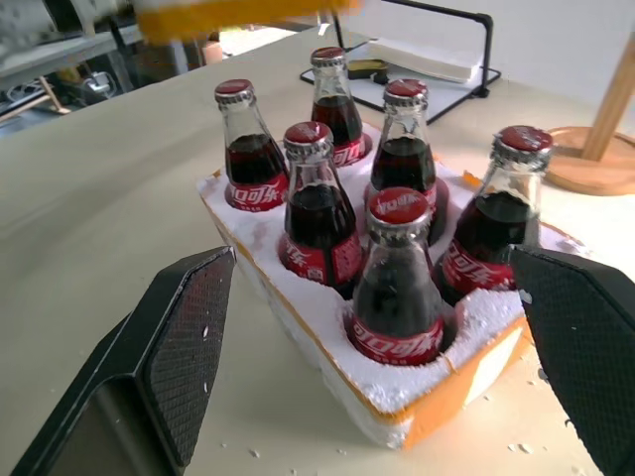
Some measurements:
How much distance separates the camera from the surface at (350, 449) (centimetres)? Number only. 25.7
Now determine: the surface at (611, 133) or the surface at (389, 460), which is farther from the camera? surface at (611, 133)
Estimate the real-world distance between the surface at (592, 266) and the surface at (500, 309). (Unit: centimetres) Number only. 15.0
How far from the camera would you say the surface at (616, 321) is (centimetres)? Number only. 6.4
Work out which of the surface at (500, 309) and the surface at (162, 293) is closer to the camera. surface at (162, 293)
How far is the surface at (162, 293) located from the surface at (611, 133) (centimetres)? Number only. 51.9
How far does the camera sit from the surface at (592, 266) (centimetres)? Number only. 7.6
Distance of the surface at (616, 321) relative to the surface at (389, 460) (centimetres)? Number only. 22.6
